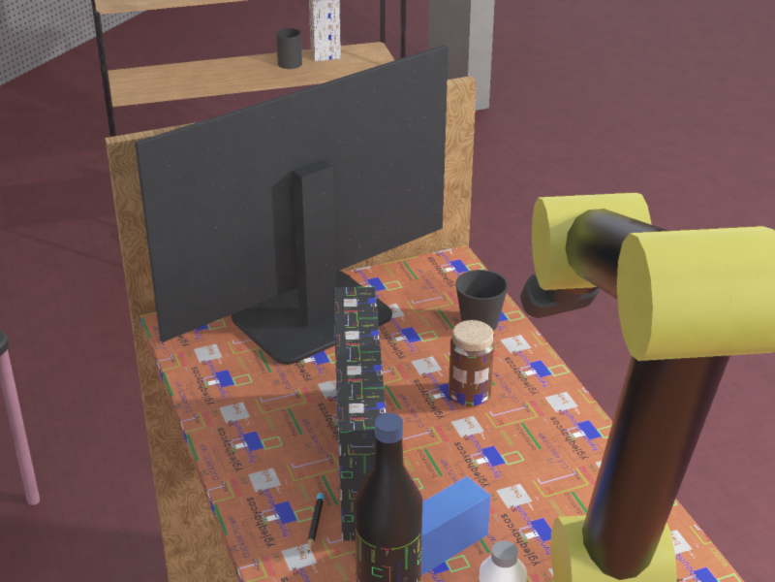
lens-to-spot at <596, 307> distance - 347 centimetres
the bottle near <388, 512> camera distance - 136 centimetres
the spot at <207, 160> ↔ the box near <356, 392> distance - 41 centimetres
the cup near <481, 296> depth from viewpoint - 199 centimetres
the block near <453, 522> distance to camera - 154 centimetres
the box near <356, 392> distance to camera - 155 centimetres
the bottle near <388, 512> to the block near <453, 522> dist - 20 centimetres
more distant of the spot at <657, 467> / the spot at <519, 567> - the spot at <519, 567>
